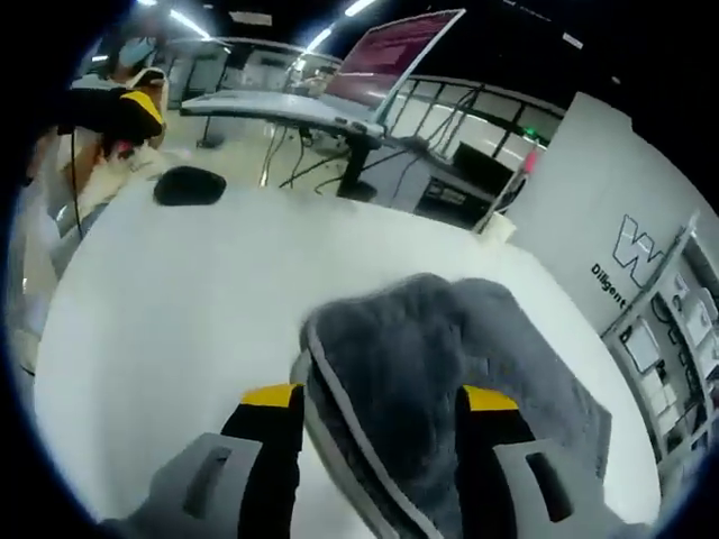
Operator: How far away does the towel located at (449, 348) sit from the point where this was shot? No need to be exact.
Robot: Looks like 200 mm.
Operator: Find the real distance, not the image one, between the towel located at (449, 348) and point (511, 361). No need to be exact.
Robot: About 93 mm, straight-line.
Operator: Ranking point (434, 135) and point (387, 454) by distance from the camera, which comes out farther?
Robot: Point (434, 135).
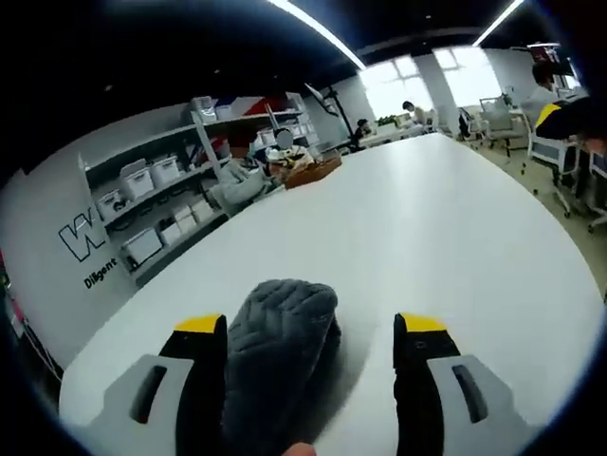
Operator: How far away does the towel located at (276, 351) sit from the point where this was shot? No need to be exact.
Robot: Looks like 108 mm.
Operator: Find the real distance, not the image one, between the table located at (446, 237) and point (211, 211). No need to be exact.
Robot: About 2540 mm, straight-line.
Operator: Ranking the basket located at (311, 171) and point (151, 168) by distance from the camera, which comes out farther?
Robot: Point (151, 168).
